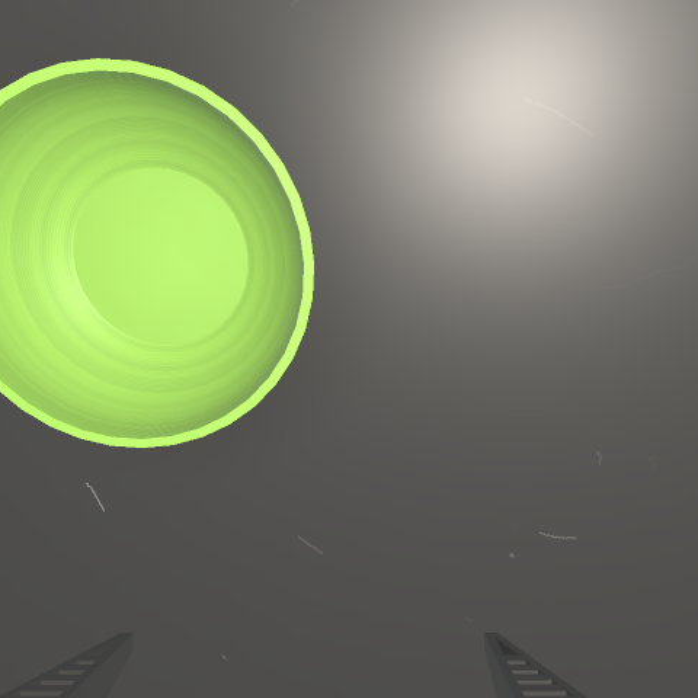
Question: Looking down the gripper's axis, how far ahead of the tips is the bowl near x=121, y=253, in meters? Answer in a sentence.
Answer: The bowl near x=121, y=253 lies ahead of the gripper tips, along the gripper axis, by 0.062 meters.

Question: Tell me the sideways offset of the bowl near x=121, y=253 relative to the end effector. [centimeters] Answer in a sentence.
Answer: Compared with the fingertips, the bowl near x=121, y=253 sits off to the side by 7.1 centimeters to the left.

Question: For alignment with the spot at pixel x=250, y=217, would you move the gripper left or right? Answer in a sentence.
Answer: The spot at pixel x=250, y=217 is positioned to the gripper's left.

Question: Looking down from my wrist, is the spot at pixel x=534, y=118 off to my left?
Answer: no

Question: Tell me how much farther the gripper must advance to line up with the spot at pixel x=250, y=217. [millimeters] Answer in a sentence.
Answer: The axial distance from the jaws to the spot at pixel x=250, y=217 is 57 millimeters.

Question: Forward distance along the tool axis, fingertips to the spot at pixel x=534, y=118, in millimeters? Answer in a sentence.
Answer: The forward distance from the fingertips along the approach axis to the spot at pixel x=534, y=118 is 59 millimeters.

